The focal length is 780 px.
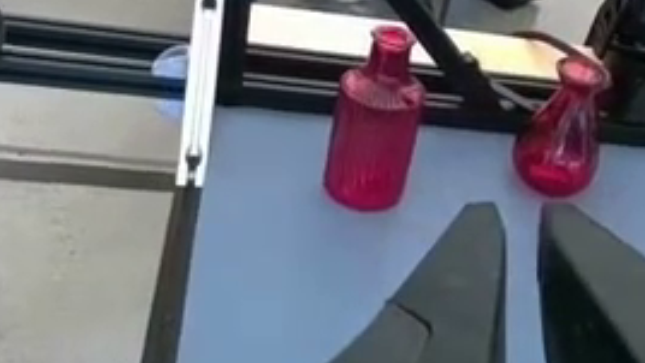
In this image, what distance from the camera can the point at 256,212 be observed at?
54.0 centimetres

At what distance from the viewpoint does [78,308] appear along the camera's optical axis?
1.509 meters

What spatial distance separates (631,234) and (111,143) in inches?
59.94

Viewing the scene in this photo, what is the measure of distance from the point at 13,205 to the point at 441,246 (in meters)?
1.730

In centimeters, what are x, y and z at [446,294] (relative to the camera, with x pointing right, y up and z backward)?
(1.2, -1.1, -7.8)

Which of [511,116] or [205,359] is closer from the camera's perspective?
[205,359]

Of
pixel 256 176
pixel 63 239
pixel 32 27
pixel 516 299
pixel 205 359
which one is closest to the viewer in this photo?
pixel 205 359

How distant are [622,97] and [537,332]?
284 mm

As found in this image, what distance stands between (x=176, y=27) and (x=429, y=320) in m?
2.260

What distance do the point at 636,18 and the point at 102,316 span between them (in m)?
1.159

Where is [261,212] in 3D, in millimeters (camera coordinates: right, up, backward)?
(-39, -20, -540)

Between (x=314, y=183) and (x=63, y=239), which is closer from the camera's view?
(x=314, y=183)

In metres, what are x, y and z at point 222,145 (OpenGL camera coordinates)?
(-0.071, 0.028, -0.592)

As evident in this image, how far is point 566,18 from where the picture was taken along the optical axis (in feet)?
8.525

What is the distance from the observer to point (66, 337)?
1452 millimetres

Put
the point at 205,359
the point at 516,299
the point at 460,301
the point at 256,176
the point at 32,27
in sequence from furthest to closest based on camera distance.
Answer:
the point at 32,27 > the point at 256,176 > the point at 516,299 > the point at 205,359 > the point at 460,301

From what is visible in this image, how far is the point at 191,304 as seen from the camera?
1.547 ft

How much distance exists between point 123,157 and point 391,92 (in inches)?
57.06

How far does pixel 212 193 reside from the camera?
1.803 feet

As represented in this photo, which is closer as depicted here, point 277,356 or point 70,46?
point 277,356

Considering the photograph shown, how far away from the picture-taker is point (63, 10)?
2229 millimetres

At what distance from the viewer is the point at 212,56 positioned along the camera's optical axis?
57.0cm

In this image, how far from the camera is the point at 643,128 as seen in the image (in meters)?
0.672
